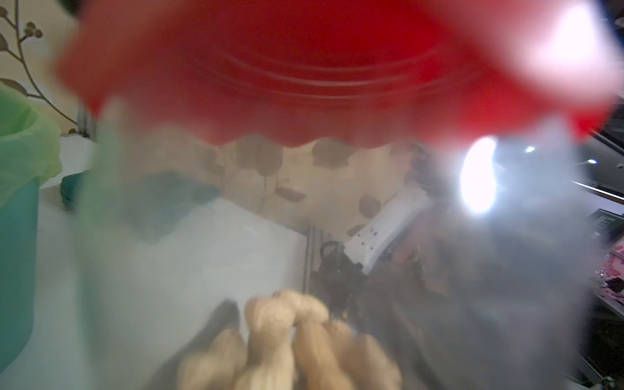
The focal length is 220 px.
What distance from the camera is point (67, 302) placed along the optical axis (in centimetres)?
30.1

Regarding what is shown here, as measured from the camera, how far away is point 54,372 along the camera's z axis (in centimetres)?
24.6

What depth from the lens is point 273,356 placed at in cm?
7.1

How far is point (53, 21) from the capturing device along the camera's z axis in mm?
497

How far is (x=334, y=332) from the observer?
3.34 inches

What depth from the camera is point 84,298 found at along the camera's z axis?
28.9 cm

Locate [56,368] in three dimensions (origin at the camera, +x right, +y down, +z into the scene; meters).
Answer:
(-0.293, 0.187, 0.249)

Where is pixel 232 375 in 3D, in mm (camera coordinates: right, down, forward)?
(-27, 58, 74)

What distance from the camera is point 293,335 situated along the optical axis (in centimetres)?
8.3

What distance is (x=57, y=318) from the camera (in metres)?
0.284

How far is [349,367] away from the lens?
0.063 meters
